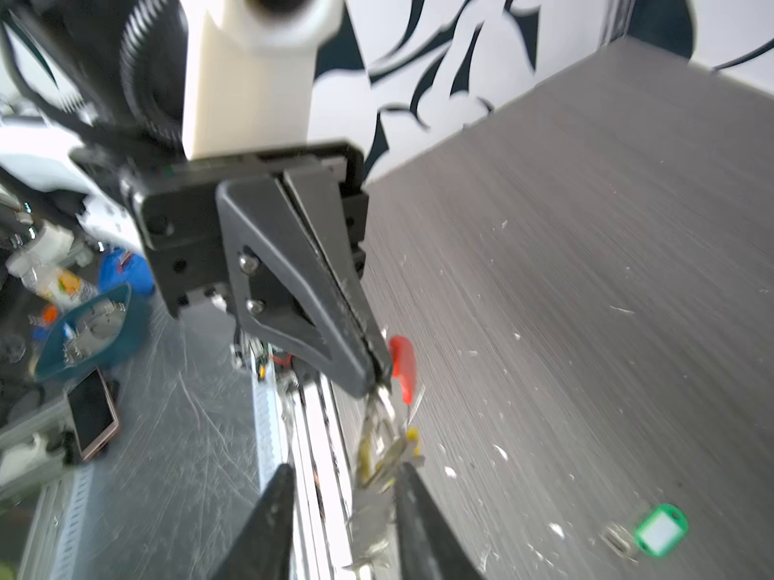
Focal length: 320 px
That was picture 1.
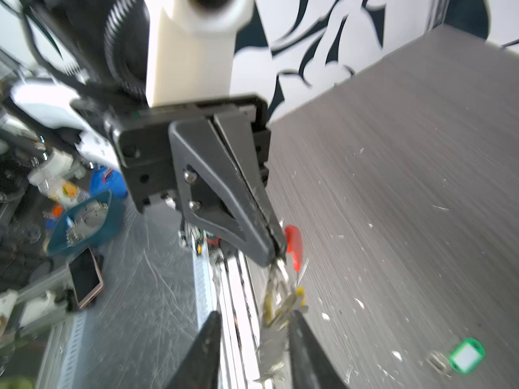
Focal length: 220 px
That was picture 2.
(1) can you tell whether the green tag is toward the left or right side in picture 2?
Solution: Right
